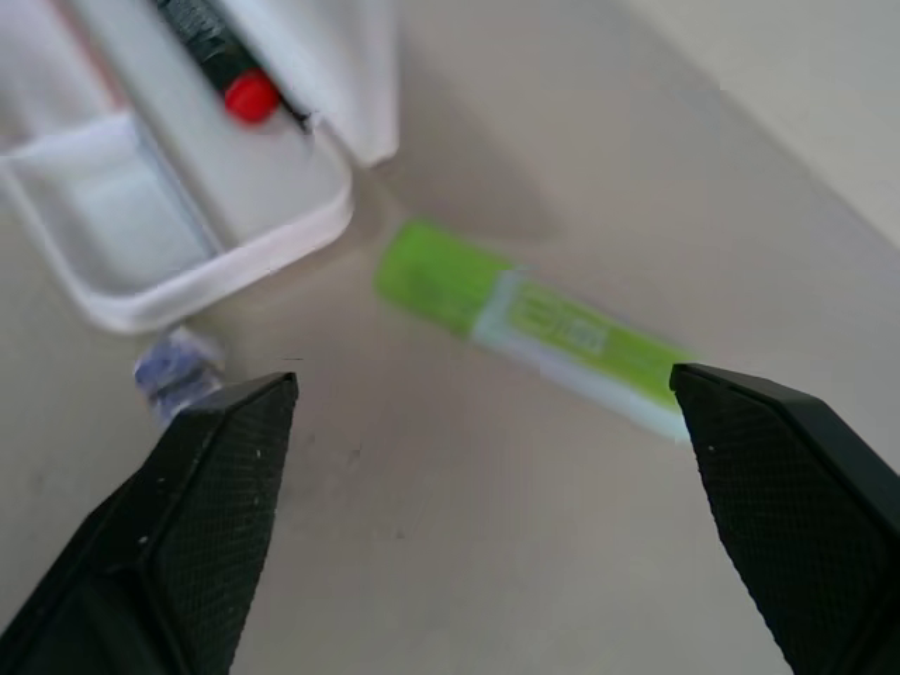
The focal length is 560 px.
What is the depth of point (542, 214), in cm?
18.6
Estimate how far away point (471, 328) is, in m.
0.160
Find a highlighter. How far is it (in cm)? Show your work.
Location: (542, 322)
Endpoints: (528, 363), (560, 297)
Size in pixels = sqrt((560 - 528)**2 + (363 - 297)**2) = 73 px
True size ~ 2.1 cm
Depth = focal length * true size / size in pixels = 560 * 2.1 / 73 = 16.1 cm
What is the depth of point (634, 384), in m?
0.156
